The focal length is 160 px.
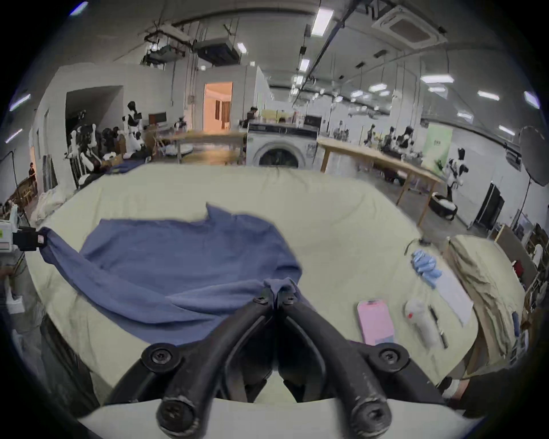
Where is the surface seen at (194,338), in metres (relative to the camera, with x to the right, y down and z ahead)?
(-0.107, 0.160, 0.163)

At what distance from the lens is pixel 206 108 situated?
16.610 ft

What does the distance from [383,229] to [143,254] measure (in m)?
0.701

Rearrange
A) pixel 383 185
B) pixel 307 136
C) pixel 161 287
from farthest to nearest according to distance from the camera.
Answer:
pixel 383 185, pixel 307 136, pixel 161 287

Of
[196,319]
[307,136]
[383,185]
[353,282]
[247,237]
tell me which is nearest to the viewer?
[196,319]

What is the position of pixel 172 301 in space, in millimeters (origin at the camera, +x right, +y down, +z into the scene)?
(-180, 144, 229)

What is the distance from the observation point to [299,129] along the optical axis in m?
1.197

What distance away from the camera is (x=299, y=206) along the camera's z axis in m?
0.520

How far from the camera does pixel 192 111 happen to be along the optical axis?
4872 millimetres

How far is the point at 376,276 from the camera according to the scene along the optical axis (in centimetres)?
31.5

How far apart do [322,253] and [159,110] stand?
6626 mm

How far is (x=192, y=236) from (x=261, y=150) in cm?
115.3

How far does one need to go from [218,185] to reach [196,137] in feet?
3.835

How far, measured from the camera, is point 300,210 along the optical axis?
19.84 inches

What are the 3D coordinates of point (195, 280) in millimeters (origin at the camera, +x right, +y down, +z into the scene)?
(-156, 120, 284)

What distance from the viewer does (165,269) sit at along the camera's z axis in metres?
0.286

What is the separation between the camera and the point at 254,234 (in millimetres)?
392

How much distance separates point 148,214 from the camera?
429 mm

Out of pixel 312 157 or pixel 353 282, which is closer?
pixel 353 282

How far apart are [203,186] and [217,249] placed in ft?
1.158

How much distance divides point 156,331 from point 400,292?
18.57 inches

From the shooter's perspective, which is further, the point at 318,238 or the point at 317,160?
the point at 317,160

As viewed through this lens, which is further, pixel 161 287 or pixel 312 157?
pixel 312 157
